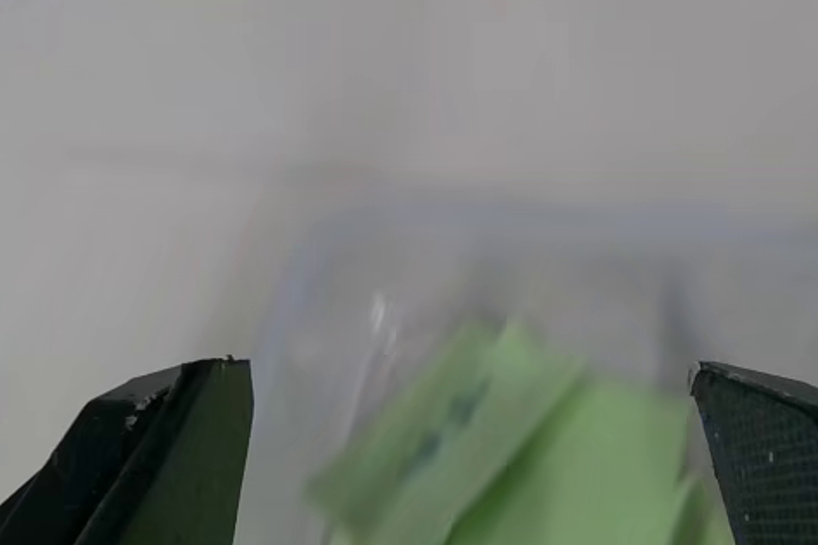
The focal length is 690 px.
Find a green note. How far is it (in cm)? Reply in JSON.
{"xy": [409, 474], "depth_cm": 19.7}
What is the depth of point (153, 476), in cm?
6.5
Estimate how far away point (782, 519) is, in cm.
7.8
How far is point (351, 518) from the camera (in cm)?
20.0
